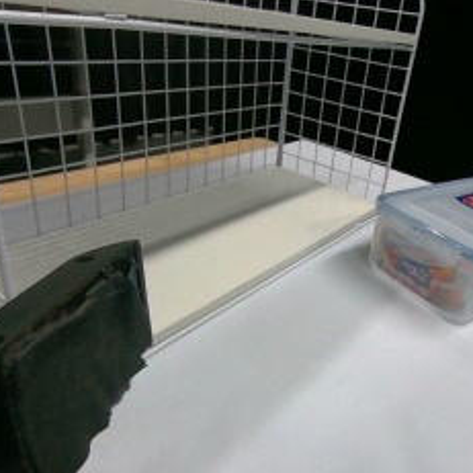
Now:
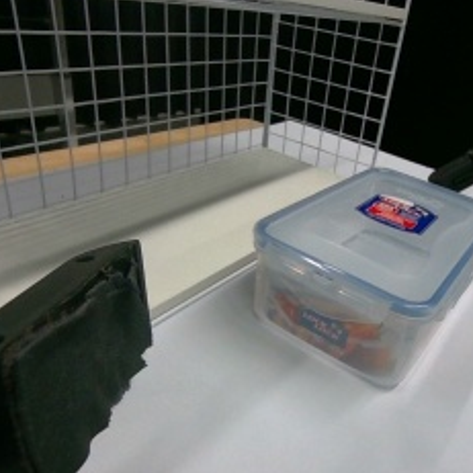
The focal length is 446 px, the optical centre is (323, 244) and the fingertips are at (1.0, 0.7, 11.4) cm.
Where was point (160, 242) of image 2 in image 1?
[182, 259]
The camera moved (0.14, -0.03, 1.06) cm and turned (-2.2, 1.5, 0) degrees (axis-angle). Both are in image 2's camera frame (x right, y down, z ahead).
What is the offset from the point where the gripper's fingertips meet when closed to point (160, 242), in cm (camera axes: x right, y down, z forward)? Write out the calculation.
In image 1: (182, 259)
Lens distortion: small
With the camera's turn undone = (182, 259) rotated by (2.2, -1.5, 0) degrees = (169, 242)
Shift in x = 169 - 160 = 9 px, too small to triangulate
Estimated depth ≈ 34.2 cm
Right of the camera = (x - centre x) × depth / focal length = (160 - 323) × 34.2 / 446 = -12.5 cm
Down from the camera = (y - centre y) × depth / focal length = (242 - 244) × 34.2 / 446 = -0.2 cm
Offset = (right, down, depth) - fingertips = (-12.5, -0.2, 34.2) - (1.0, 0.7, 11.4) = (-13.5, -0.9, 22.8) cm
Between the fingers? no
